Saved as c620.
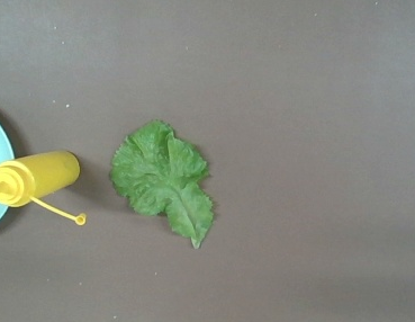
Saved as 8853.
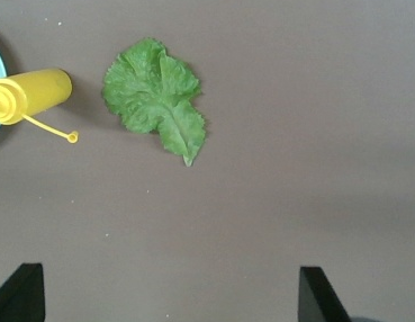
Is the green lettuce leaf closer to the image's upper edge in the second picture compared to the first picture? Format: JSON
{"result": "yes"}

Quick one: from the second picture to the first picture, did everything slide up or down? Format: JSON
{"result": "down"}

